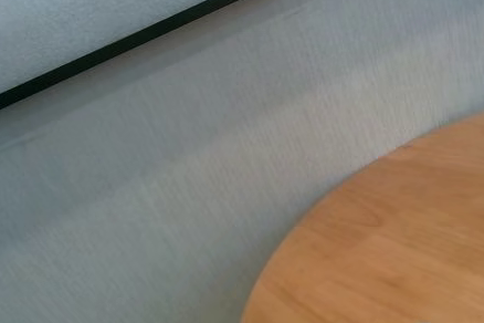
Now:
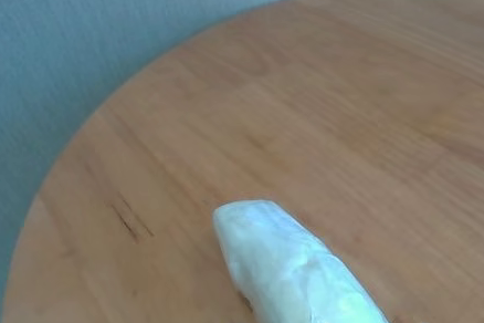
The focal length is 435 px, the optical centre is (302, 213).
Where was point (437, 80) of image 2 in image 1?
out of view
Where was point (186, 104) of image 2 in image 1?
[325, 263]
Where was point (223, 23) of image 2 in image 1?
[334, 191]
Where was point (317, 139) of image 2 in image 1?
[443, 270]
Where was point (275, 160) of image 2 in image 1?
[413, 295]
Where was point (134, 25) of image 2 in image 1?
[268, 209]
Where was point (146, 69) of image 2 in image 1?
[285, 241]
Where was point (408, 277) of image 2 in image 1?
out of view
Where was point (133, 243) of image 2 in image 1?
out of view
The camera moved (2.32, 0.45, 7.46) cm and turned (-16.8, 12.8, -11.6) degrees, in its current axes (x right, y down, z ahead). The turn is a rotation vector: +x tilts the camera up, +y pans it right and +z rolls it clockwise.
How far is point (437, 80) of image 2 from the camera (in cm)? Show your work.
Same point in image 1: out of view, so can't triangulate
Depth ≈ 34.5 cm
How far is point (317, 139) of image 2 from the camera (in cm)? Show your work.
Same point in image 1: (443, 270)
Lens distortion: small
With the camera's turn undone = (443, 270) rotated by (16.8, -12.8, 11.6) degrees = (340, 159)
Parallax in x = 340 − 317 = 23 px
Pixels from centre = 340 − 302 = 38 px
Depth = (focal length × move right − pixels from centre × move ahead) ÷ parallax = (435 × 2.32 − 38 × 7.46) ÷ 23 = (1009.2 − 283.48) ÷ 23 = 725.72 ÷ 23 = 31.6 cm
